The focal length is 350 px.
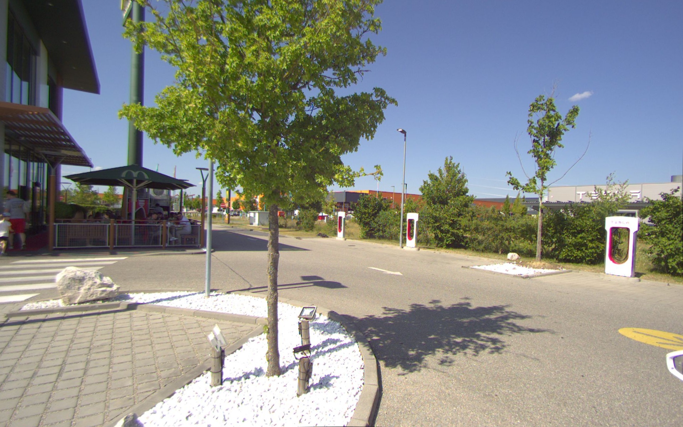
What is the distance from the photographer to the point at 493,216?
57.1 feet

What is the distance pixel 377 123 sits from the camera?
330cm

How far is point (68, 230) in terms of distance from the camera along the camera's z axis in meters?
11.6

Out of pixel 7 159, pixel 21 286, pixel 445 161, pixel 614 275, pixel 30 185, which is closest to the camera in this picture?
pixel 21 286

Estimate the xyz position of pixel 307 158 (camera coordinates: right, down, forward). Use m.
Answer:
(-0.31, -0.47, 2.97)

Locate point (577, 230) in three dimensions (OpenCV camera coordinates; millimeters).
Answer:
(9163, 522, 13732)

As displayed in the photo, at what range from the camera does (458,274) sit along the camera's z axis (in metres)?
9.78

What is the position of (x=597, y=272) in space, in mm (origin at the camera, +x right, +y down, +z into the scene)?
(7824, 1675, 10817)

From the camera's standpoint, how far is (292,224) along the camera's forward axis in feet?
128

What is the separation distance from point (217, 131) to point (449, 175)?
2379 cm

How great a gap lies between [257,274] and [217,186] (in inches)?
199

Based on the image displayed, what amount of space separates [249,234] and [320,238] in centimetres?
466

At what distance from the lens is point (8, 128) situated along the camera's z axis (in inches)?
489

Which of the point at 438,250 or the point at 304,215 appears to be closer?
the point at 438,250

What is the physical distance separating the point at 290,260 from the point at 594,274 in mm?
9340

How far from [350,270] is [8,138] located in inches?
531

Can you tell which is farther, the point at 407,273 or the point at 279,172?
the point at 407,273

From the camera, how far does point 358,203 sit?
2513cm

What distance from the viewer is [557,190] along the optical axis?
70.6 metres

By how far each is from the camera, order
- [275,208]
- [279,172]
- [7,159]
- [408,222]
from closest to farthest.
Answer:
1. [279,172]
2. [275,208]
3. [7,159]
4. [408,222]

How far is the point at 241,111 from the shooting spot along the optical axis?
9.46 feet

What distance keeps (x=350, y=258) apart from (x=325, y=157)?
29.9ft
